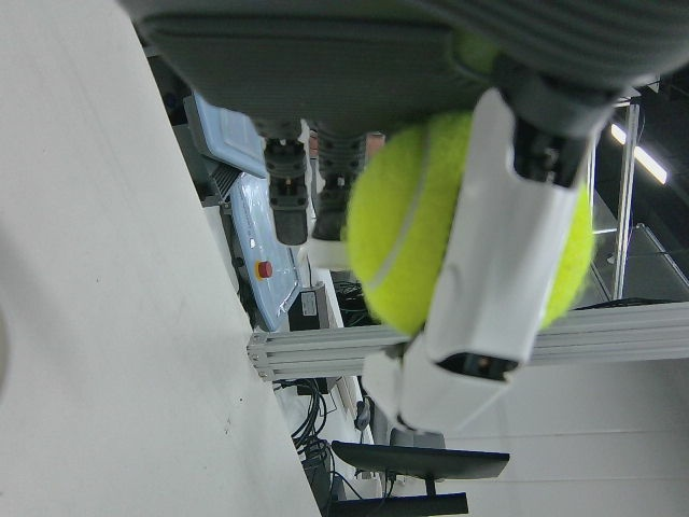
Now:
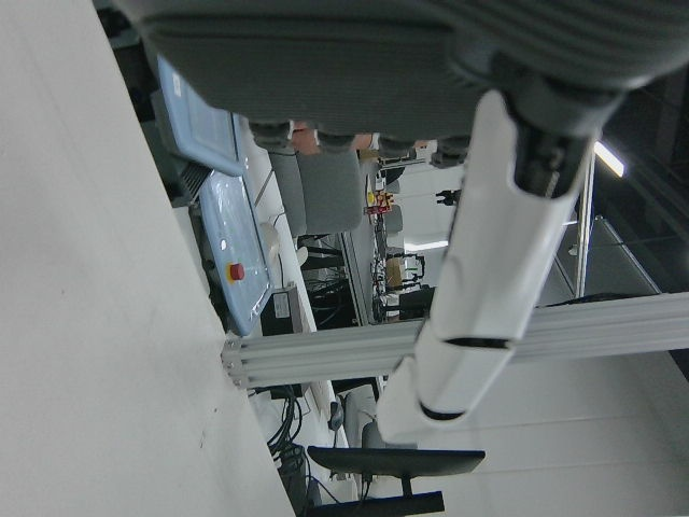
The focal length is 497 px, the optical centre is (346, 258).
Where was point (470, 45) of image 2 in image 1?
on the gripper
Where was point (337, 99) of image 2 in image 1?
on the gripper
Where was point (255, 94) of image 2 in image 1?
on the gripper
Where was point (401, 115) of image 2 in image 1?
on the gripper
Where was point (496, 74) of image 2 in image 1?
on the gripper
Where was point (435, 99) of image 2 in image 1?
on the gripper
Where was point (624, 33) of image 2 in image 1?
on the gripper
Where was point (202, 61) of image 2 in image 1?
on the gripper
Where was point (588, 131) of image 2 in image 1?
on the gripper
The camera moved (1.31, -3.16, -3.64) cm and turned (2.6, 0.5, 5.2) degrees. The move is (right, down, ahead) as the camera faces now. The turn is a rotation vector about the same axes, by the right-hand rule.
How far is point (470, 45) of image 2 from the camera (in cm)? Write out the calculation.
In image 1: it moves with the camera, so can't triangulate
Estimated depth ≈ 7.0 cm
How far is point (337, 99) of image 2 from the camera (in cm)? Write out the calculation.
In image 1: it moves with the camera, so can't triangulate
Estimated depth ≈ 8.7 cm
